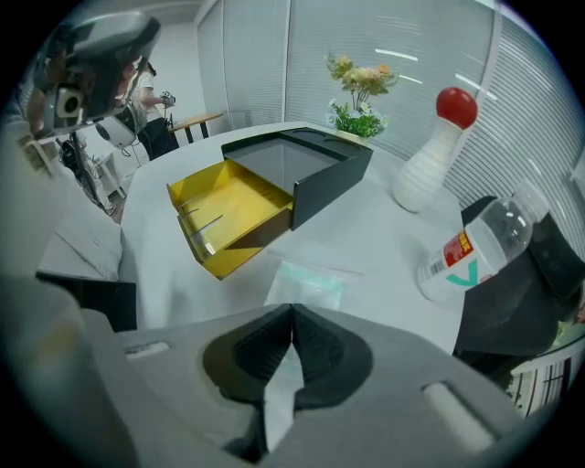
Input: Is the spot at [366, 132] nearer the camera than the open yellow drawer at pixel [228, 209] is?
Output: no
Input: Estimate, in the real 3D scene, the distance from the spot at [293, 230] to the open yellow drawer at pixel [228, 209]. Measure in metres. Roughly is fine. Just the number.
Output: 0.12
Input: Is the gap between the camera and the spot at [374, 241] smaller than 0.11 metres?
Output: no
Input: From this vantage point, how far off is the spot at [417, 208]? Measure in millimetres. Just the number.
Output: 242
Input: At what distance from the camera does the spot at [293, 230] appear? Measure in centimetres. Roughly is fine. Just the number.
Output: 21
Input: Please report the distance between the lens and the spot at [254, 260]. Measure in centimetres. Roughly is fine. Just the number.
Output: 17
